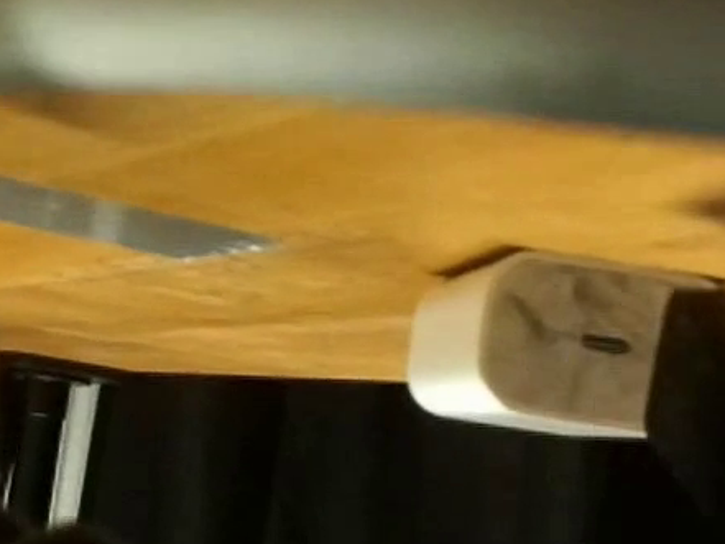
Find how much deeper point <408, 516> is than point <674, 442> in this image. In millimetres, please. 487
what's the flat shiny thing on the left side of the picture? a silver-grey strip
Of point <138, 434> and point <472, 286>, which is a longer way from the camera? point <138, 434>
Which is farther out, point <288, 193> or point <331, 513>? point <331, 513>
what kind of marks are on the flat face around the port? darker, smudgy patches
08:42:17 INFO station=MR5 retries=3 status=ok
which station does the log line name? MR5
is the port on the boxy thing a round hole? no, it's a narrow oval slot
